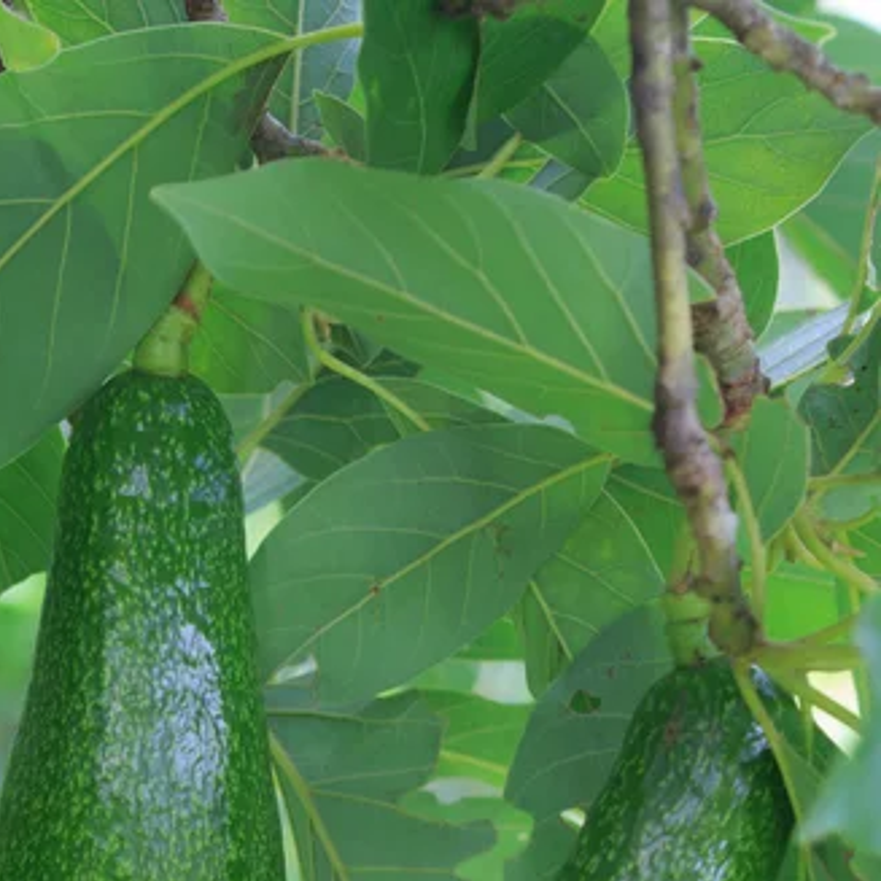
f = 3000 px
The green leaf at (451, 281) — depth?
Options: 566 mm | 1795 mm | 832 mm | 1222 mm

566 mm

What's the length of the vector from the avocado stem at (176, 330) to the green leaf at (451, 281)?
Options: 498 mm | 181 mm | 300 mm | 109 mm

109 mm

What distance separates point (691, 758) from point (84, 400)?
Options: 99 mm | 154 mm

154 mm

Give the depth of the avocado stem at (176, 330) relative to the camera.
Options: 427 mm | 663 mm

663 mm

